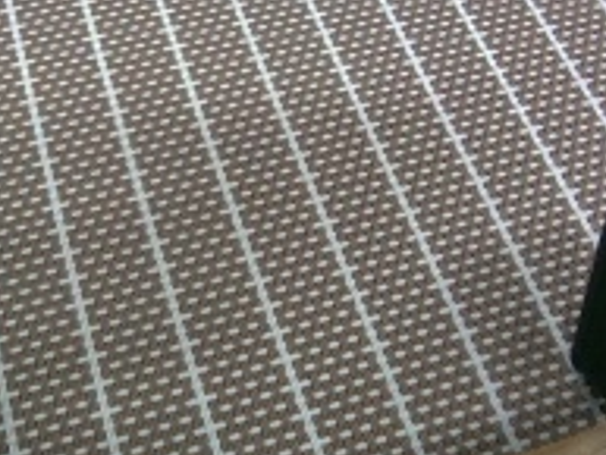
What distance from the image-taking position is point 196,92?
0.111m

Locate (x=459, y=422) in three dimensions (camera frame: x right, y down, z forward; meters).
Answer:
(0.020, 0.026, 0.097)

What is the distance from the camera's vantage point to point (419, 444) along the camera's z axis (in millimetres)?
95

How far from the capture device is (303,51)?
0.385ft

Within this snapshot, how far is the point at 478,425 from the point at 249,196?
4.5cm

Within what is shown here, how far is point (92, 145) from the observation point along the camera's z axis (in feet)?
0.339

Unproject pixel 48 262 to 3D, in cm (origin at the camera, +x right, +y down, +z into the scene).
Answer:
(-3.7, 0.5, 9.5)

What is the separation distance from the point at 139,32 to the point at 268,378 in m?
0.062

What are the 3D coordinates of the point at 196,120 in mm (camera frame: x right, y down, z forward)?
(-17, -17, 108)

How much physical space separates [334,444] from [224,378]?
17 millimetres

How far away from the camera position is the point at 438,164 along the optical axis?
0.113 metres

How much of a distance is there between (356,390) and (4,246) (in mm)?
54

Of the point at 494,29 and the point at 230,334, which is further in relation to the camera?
the point at 494,29

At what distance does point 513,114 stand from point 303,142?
36mm

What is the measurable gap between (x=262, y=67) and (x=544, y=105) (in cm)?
4.7

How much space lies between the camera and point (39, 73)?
0.107 metres

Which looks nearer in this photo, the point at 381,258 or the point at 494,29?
the point at 381,258

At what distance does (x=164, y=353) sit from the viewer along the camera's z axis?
9.3cm

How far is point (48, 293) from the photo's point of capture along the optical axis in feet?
0.306

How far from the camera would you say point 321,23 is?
12.0cm
